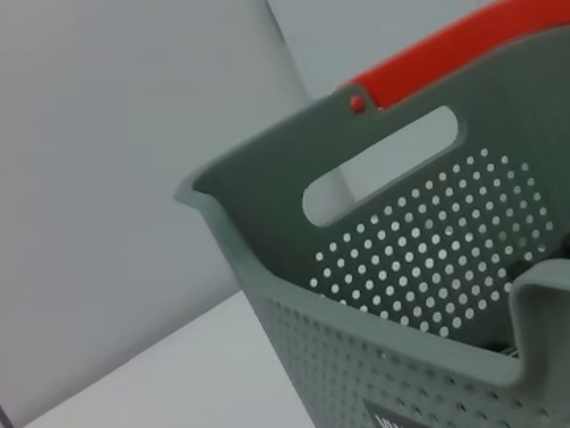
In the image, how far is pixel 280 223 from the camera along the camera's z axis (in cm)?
51.7

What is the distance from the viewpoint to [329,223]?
53.5 cm

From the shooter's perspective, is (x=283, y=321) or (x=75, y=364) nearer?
(x=283, y=321)

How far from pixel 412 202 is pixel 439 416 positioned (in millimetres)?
243

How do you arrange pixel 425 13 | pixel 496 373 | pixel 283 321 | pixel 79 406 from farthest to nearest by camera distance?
pixel 79 406 > pixel 425 13 > pixel 283 321 > pixel 496 373

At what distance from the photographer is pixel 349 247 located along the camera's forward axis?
0.54m

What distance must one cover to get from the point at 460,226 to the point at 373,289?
0.225 ft

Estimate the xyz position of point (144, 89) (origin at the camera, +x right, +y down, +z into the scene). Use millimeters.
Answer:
(-126, -112, 865)

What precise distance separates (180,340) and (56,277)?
4.88 inches

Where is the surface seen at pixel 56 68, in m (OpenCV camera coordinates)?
(-0.196, -0.125, 0.834)

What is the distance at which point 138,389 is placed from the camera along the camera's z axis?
80.0cm

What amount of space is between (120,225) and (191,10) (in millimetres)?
205

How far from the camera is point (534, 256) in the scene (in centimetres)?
58.5

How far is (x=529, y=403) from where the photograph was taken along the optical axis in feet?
0.89

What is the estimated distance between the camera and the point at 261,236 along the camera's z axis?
51.0cm

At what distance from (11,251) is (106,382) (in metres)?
0.14

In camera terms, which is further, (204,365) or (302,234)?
(204,365)

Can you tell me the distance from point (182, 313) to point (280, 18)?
0.958 feet

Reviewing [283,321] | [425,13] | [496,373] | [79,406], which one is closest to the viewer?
[496,373]

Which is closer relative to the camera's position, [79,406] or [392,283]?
[392,283]

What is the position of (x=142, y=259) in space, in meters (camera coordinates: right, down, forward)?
(-0.130, 0.042, 0.891)

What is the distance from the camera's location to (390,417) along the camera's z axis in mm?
365

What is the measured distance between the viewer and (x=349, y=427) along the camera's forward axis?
42.5cm
